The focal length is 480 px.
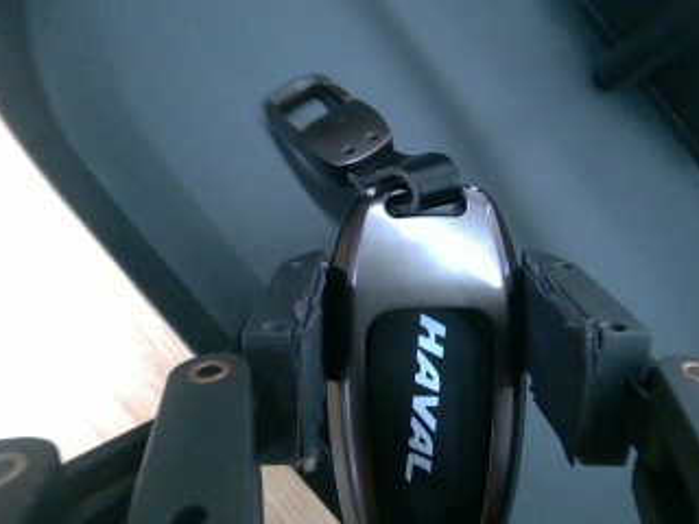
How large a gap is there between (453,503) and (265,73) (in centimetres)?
12.3

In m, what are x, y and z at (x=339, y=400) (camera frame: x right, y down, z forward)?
(-0.002, 0.026, 0.088)

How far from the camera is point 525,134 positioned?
143 mm

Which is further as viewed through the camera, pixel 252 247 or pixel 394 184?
pixel 252 247

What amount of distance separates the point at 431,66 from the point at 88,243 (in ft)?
0.369

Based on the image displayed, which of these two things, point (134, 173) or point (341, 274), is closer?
point (341, 274)

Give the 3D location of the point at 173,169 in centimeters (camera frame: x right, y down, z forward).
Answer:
(-5.0, -2.7, 14.0)

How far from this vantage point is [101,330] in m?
0.138

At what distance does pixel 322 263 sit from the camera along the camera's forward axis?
9.2 centimetres

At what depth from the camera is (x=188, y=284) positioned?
0.457 feet

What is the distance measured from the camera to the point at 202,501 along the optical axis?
48 millimetres

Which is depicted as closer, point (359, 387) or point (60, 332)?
point (359, 387)

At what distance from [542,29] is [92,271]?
153 mm

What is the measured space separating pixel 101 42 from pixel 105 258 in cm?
6.2

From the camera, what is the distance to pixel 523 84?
0.471ft

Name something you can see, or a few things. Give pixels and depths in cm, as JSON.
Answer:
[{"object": "dark tray", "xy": [623, 230], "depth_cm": 14.3}, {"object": "Haval key fob", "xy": [424, 361], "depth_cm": 8.5}]

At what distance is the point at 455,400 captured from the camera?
0.084 m

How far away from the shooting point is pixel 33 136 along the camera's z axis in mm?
139
